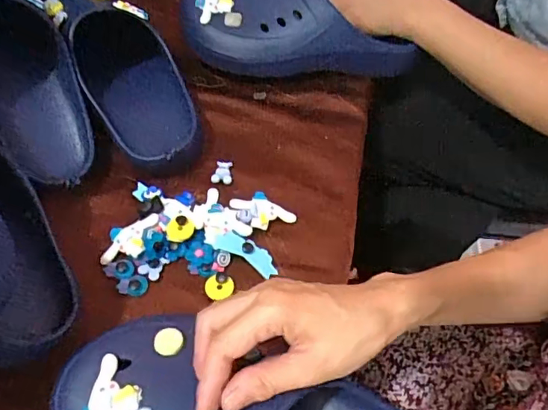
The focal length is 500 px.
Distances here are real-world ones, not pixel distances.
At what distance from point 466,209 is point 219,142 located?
407mm

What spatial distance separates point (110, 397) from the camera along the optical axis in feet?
1.080

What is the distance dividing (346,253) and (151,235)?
0.181 meters

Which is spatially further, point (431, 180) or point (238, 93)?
point (431, 180)

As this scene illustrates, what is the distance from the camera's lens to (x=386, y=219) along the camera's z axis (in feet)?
2.554

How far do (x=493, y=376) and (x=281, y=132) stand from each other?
31.1 cm

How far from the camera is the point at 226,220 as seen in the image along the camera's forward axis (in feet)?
1.537

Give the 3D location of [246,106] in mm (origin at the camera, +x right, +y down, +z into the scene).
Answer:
(-32, -112, 572)

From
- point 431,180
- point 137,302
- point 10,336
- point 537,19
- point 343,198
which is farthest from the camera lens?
point 431,180

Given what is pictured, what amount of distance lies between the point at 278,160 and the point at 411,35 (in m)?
0.215

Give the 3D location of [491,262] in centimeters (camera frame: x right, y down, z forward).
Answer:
(15.8, 4.2, 36.5)

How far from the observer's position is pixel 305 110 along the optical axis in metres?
0.570

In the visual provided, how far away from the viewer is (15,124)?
0.458 m

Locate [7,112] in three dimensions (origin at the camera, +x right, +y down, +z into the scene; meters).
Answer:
(-0.240, -0.084, 0.453)

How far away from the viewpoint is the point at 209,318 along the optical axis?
1.044ft

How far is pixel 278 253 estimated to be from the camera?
46.6 centimetres

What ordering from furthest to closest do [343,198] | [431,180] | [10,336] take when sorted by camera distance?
[431,180] → [343,198] → [10,336]

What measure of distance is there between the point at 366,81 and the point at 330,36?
6.9 centimetres

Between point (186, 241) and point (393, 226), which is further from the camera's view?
point (393, 226)

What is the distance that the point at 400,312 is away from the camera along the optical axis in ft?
1.014

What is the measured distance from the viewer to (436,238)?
2.594 feet

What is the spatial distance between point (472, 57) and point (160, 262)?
1.279 ft
